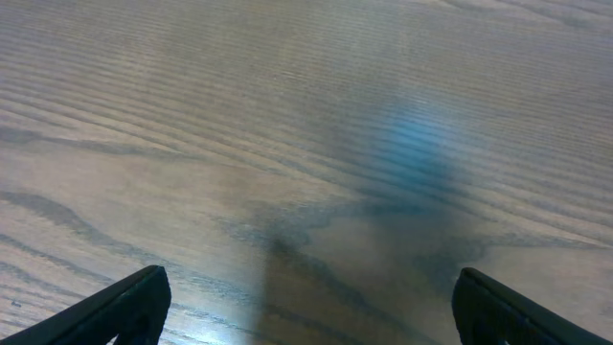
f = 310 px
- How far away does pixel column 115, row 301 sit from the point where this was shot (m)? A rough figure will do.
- Pixel column 115, row 301 appears at a camera distance of 0.07 m.
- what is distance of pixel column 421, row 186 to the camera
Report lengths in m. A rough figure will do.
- From the lens, pixel column 421, row 186 is about 0.20 m away.
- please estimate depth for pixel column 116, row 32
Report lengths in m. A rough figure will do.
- Pixel column 116, row 32 appears at a camera distance of 0.25 m.
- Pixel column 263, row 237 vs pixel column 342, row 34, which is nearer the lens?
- Of pixel column 263, row 237 and pixel column 342, row 34, the one in front from the camera's view is pixel column 263, row 237.
